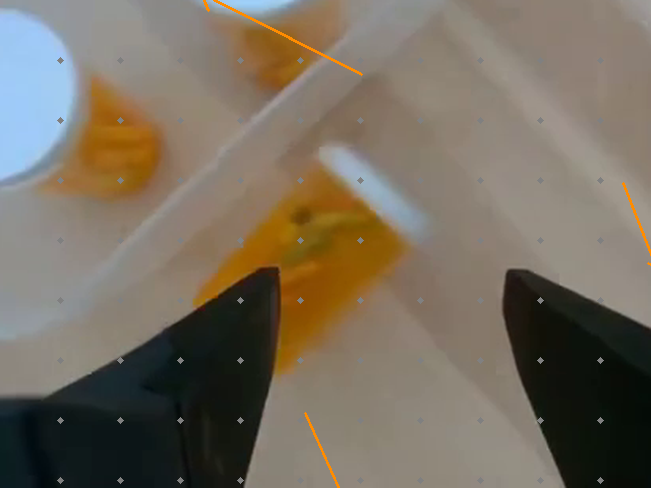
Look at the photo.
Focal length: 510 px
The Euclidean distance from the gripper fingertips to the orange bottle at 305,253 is 5 cm.
